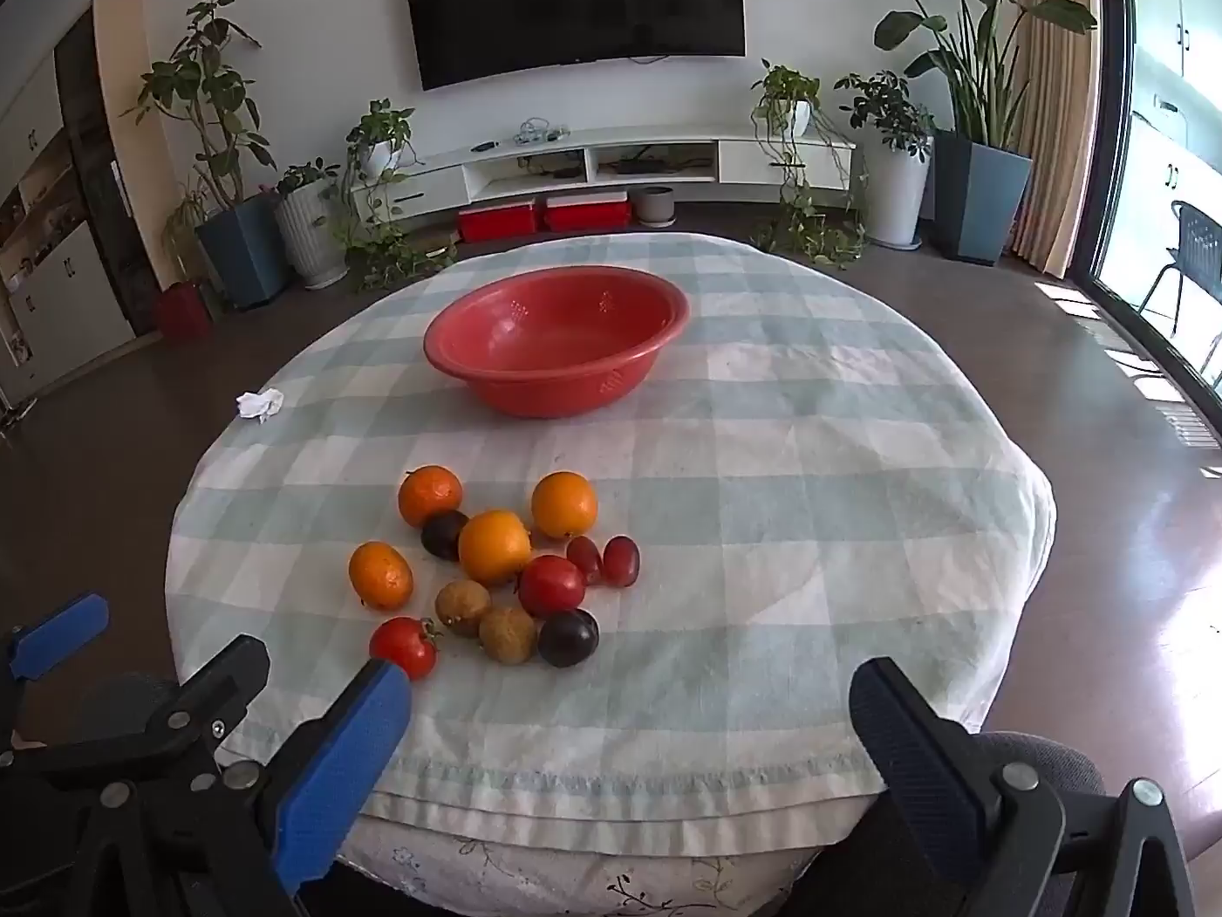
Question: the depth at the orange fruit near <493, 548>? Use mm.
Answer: 263 millimetres

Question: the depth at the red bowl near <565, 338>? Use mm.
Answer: 449 millimetres

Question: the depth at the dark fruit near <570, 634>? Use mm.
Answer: 233 millimetres

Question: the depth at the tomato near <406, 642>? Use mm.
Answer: 231 millimetres

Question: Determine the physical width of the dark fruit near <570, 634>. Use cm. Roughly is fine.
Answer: 3 centimetres

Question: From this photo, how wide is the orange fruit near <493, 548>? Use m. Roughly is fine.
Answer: 0.04 metres

